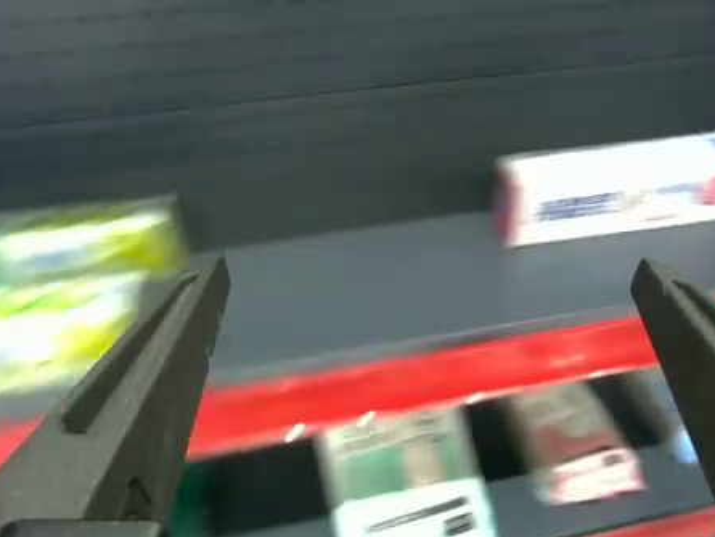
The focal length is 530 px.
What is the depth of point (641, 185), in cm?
39.6
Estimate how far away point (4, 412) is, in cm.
32.5
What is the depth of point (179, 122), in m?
0.528
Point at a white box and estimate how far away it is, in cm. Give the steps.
Position in the image: (629, 184)
Edges: (628, 143), (638, 230)
Span in pixels = √((638 − 628)² + (230 − 143)²) = 88 px
Physical span ≈ 6.8 cm
Depth = focal length × physical span / span in pixels = 530 × 6.8 / 88 = 41.0 cm
